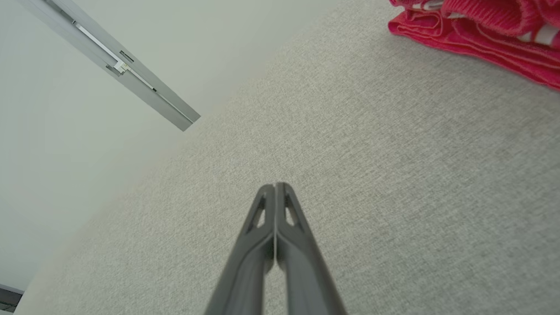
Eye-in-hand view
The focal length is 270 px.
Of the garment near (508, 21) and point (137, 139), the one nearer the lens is the garment near (508, 21).
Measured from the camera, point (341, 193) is 17.8 cm away.
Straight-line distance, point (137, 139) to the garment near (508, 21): 81.8 cm.
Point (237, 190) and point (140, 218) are 16.5 cm apart.
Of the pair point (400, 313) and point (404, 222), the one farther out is point (404, 222).
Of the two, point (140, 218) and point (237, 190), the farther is point (140, 218).
